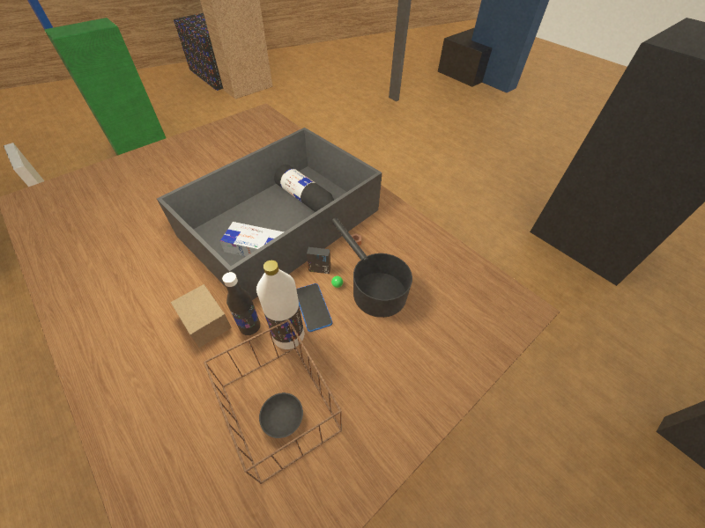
As the crow flies, the spot at column 275, row 134 to the bowl at column 280, row 415 is 126.5 centimetres.
As the crow flies, the pot at column 378, row 280 to the box at column 201, row 315 is 52.1 centimetres.
As the crow flies, the phone at column 313, row 307 to the spot at column 238, row 481 is 45.8 centimetres.
As the crow flies, the spot at column 266, row 167 to the spot at column 395, row 381 is 89.4 centimetres.
As the crow flies, the spot at column 221, row 216 to the spot at column 256, row 223 is 13.5 centimetres.
The depth of the bowl at column 280, row 415 is 84.2 centimetres.
Looking through the camera, the box at column 201, row 315 is about 92.9 centimetres away.
Measured from the camera, the phone at column 313, row 307 is 103.0 centimetres away.
